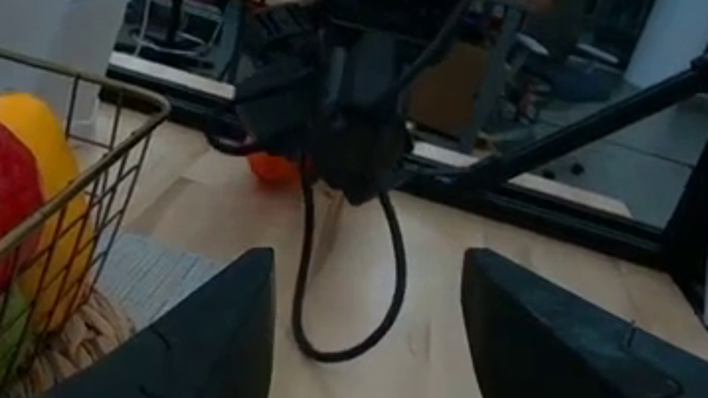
<question>Suppose the image is cut down the middle and the two halves trade places. Would the produce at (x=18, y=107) then sit in the right-hand half?</question>
<answer>Yes.</answer>
<question>If the gripper moved sideways into the produce, which side of the gripper, right or left, would lead into the contact, as the camera sees it?</question>
<answer>Left.</answer>
